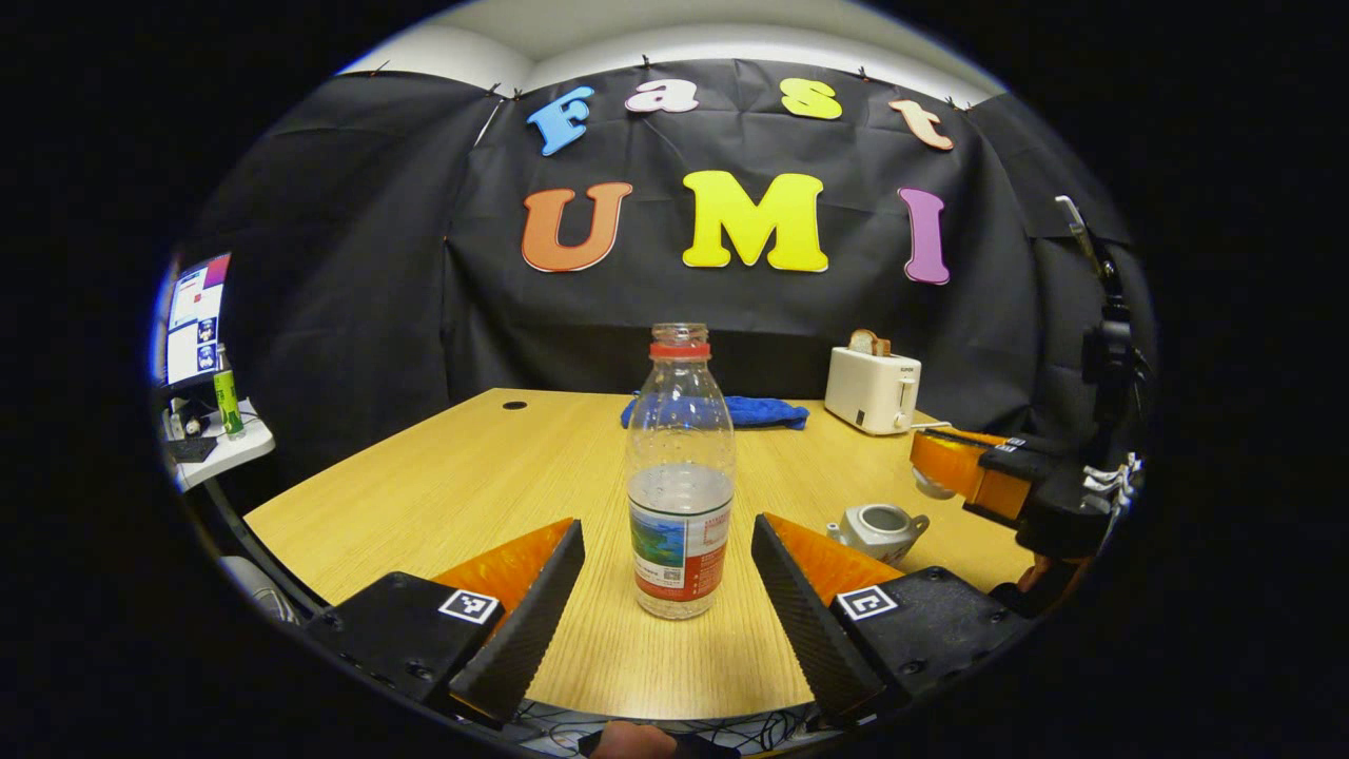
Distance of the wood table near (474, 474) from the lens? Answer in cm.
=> The depth is 34.8 centimeters.
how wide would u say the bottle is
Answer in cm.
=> Approximately 5.3 centimeters.
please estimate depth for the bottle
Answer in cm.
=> 15.0 centimeters or so.
